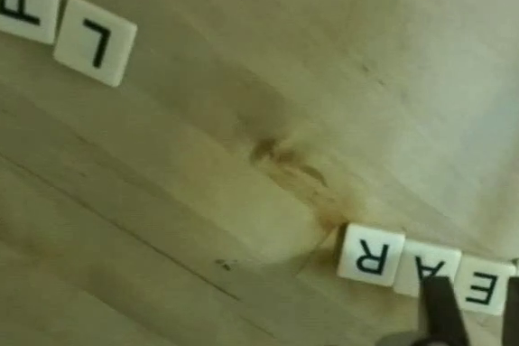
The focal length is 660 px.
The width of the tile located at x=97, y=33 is 19mm.
